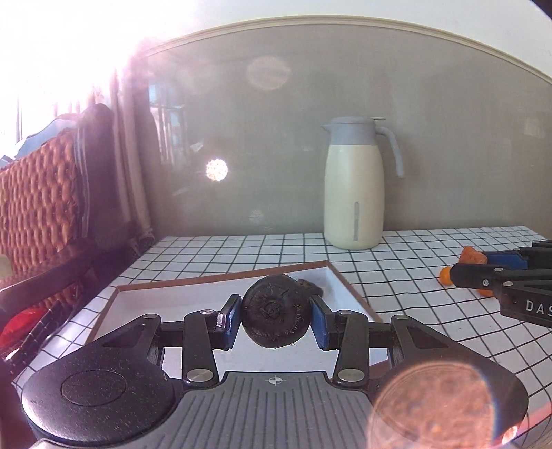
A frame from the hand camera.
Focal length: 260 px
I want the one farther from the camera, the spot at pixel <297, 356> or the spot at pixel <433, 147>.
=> The spot at pixel <433, 147>
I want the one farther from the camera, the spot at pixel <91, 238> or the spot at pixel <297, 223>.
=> The spot at pixel <297, 223>
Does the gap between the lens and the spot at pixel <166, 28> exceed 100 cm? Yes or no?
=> No
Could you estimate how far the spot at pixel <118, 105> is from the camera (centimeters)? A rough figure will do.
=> 55 cm
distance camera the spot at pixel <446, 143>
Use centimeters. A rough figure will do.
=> 54 cm
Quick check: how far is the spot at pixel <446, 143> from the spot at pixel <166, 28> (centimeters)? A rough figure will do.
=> 86 cm
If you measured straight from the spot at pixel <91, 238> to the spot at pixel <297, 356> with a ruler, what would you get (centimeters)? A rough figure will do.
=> 52 cm
